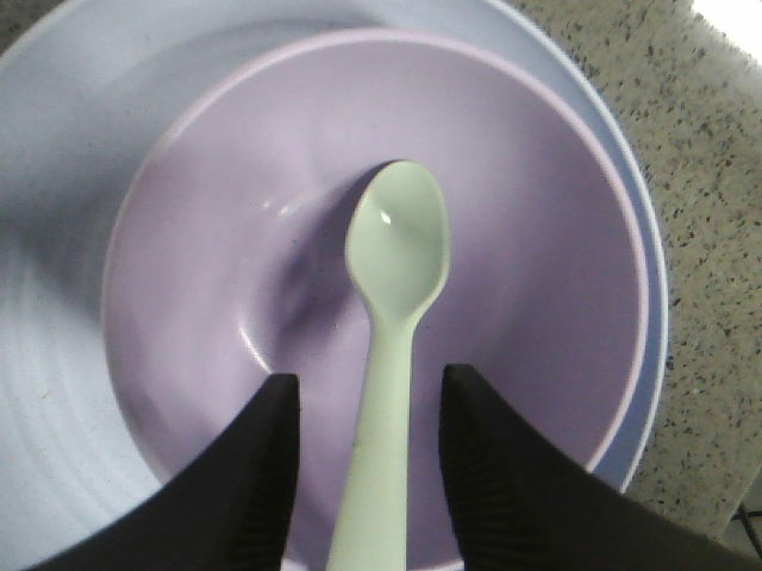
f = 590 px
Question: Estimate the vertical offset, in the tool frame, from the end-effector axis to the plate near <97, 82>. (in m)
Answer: up: 0.056 m

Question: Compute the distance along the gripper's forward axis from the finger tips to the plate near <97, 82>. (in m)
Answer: 0.083 m

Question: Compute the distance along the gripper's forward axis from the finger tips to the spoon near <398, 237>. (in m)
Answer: 0.072 m

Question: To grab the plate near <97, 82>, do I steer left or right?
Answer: left

